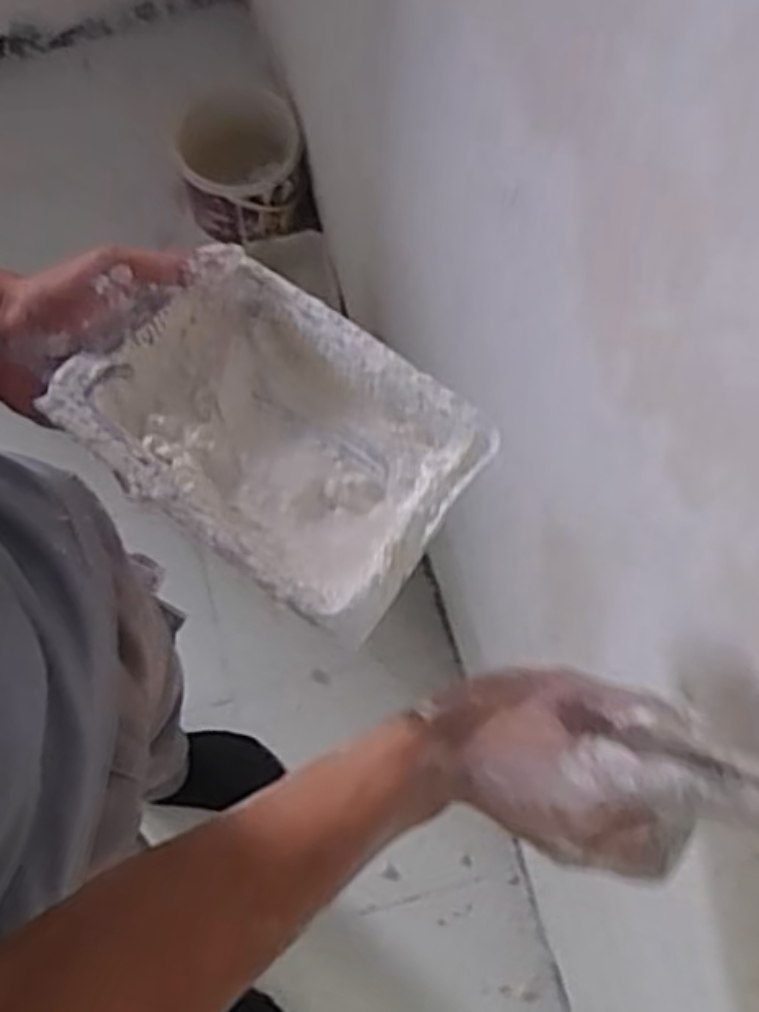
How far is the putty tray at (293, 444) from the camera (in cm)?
46.5
